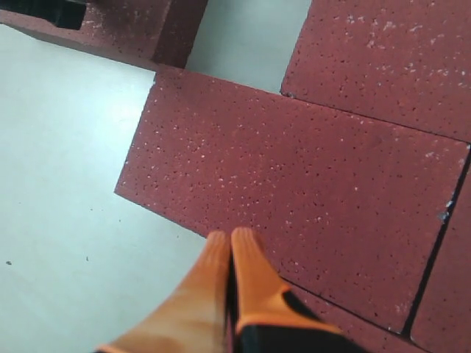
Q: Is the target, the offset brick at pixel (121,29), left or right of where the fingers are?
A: Left
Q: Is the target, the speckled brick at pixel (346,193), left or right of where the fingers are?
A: Right
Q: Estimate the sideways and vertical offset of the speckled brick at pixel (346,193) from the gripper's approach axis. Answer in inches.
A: Right by 3.0 inches, then down by 1.2 inches
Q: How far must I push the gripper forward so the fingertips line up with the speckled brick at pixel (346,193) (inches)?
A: 4.5 inches
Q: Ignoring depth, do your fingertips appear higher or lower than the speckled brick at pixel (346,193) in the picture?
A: Lower
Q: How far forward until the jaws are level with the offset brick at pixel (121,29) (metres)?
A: 0.263 metres
